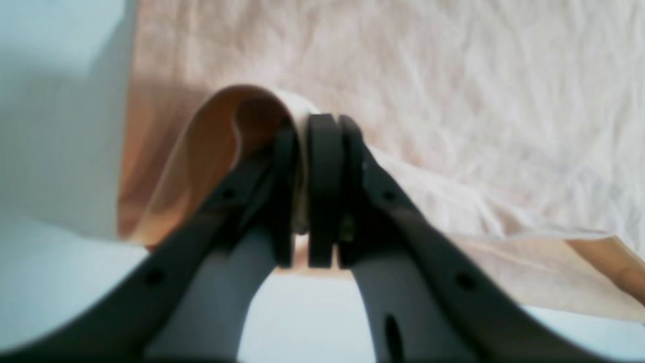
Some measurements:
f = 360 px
[request] Less than 400mm from the camera: is that where the spot at pixel column 445, row 187 is? (Y/N)
[reply] Y
[request] Less than 200mm from the camera: is that where the spot at pixel column 362, row 157 is? (Y/N)
[reply] Y
[request] Less than 300mm from the camera: is that where the spot at pixel column 294, row 82 is? (Y/N)
[reply] Y
